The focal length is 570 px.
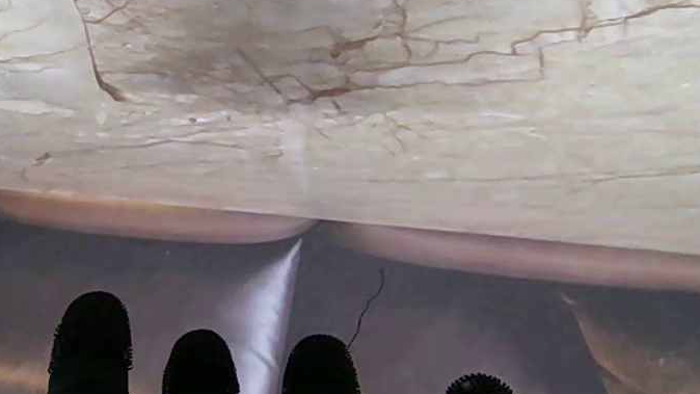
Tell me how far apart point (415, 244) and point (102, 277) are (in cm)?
28.7

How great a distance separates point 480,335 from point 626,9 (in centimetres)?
35.8

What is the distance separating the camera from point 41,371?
47.1 centimetres

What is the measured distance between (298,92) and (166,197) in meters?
0.303

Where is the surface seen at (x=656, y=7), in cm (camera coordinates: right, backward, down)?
(6.9, -15.6, -4.3)

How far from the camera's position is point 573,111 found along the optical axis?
0.224 m

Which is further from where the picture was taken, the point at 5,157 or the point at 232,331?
the point at 232,331

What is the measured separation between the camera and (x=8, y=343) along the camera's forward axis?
1.578 feet

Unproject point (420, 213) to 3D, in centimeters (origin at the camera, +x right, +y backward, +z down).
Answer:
(4.7, -43.5, 1.3)

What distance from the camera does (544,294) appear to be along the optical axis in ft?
1.605

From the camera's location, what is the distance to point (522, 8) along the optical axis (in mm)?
158

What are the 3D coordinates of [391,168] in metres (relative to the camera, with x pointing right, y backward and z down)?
(0.020, -0.322, -0.014)

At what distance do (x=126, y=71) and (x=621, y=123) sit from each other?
0.182 meters

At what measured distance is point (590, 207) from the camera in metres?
0.371

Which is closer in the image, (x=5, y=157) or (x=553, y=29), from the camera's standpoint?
(x=553, y=29)

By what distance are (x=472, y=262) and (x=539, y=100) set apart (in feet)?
0.970

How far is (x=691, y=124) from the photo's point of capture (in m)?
0.229

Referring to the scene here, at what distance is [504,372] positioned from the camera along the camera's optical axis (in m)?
0.469

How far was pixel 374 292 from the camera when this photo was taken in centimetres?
49.1

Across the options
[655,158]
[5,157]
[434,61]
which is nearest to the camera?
[434,61]

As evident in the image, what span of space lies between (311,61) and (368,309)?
12.78 inches

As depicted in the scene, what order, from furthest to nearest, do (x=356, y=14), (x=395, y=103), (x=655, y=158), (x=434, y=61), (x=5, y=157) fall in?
(x=5, y=157), (x=655, y=158), (x=395, y=103), (x=434, y=61), (x=356, y=14)

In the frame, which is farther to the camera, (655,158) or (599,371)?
(599,371)
